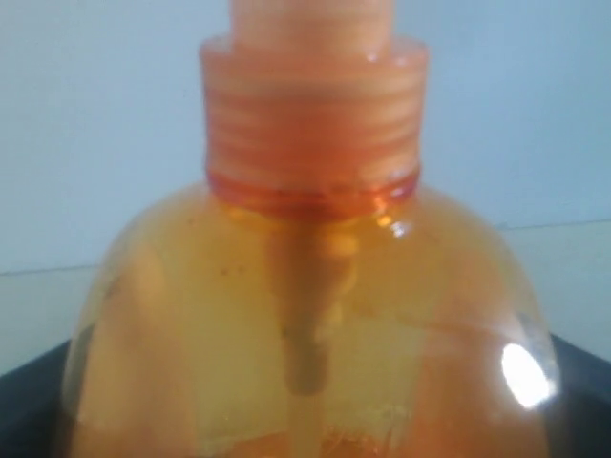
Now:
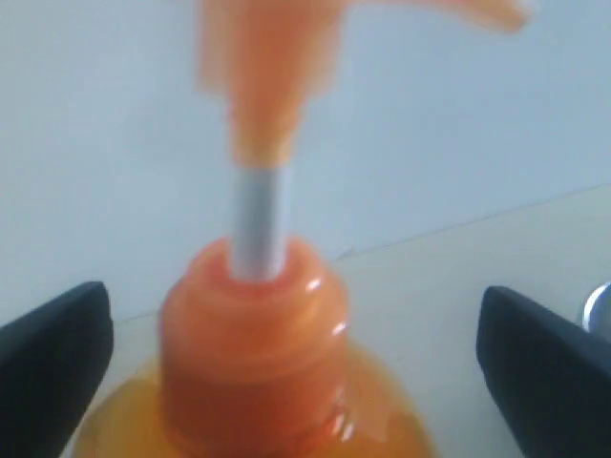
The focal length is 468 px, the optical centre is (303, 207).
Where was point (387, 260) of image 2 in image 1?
[518, 251]
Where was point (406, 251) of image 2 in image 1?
[541, 245]
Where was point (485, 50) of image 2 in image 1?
out of view
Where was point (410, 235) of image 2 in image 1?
[548, 227]
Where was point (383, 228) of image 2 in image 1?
[521, 216]
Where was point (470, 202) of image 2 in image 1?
out of view
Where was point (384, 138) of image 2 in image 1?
[551, 126]
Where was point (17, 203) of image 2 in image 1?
[193, 142]
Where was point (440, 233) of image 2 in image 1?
[583, 232]
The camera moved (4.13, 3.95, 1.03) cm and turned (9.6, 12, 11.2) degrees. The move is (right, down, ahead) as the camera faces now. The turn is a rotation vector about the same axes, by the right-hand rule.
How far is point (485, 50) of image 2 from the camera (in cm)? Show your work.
In image 1: out of view, so can't triangulate
Depth by eye ~ 49.6 cm
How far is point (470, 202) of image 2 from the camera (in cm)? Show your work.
In image 1: out of view, so can't triangulate
Depth by eye ~ 58.6 cm
